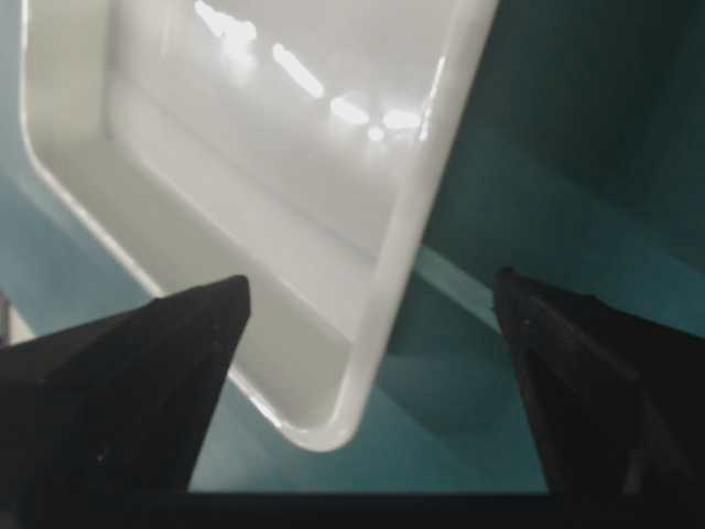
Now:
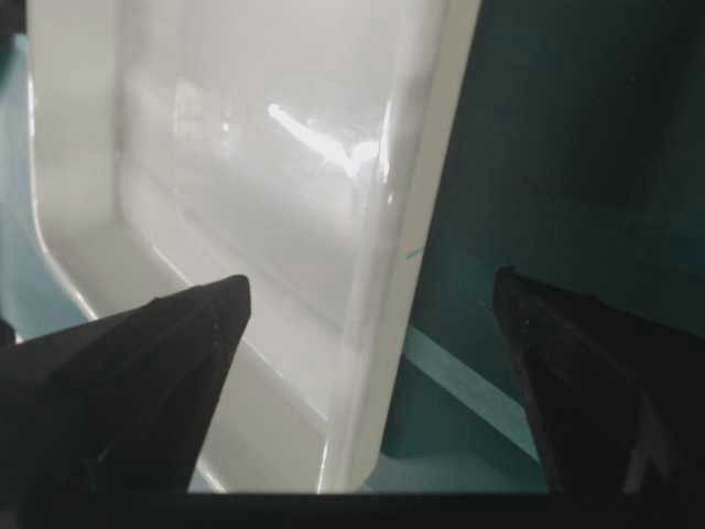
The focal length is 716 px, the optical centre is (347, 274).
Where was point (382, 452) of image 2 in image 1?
[388, 351]
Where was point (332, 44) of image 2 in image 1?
out of view
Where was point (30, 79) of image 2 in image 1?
out of view
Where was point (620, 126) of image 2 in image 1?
[622, 87]
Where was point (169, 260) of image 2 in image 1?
[165, 178]
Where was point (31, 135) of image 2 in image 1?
[23, 47]
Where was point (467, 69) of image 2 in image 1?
[491, 28]
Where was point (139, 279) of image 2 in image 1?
[135, 195]
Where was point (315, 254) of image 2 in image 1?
[329, 178]
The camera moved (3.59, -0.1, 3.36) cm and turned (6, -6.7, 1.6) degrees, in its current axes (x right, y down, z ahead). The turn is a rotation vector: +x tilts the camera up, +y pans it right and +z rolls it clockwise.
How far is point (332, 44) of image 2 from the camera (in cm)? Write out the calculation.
In image 1: out of view, so can't triangulate
Depth by eye ≈ 22.1 cm
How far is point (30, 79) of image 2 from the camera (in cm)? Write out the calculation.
In image 1: out of view, so can't triangulate
Depth by eye ≈ 35.0 cm
